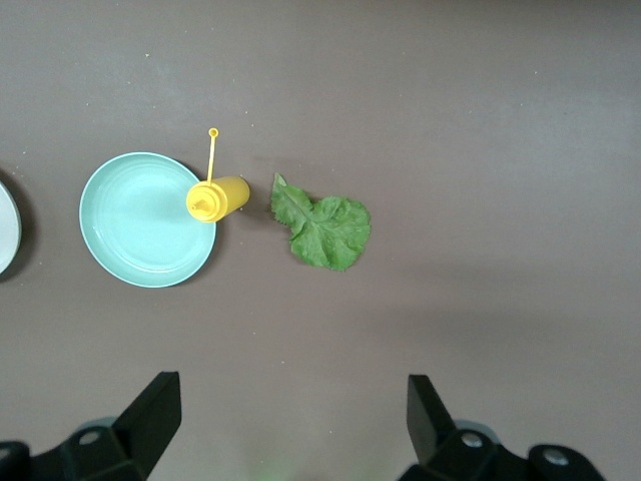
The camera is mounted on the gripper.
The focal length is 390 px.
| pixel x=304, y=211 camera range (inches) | 22 |
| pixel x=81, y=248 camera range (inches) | 23 |
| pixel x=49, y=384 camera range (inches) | 25 |
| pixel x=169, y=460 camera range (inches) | 27 |
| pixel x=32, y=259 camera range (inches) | 24 |
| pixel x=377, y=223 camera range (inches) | 23 |
